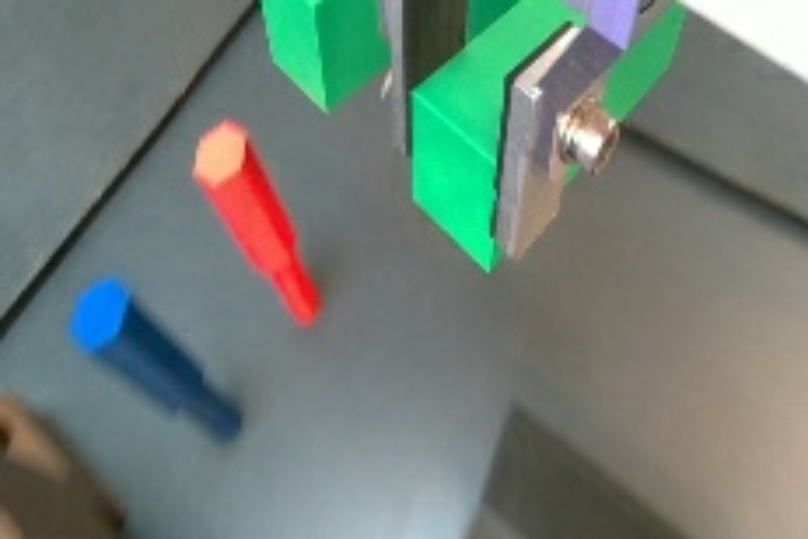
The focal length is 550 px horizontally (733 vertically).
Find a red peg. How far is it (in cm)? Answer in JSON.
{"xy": [229, 169], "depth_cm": 20.9}
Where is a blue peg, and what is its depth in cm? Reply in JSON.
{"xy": [106, 323], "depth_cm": 19.0}
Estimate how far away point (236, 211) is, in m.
0.219
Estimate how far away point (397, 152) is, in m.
0.330
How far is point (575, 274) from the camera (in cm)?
28.7
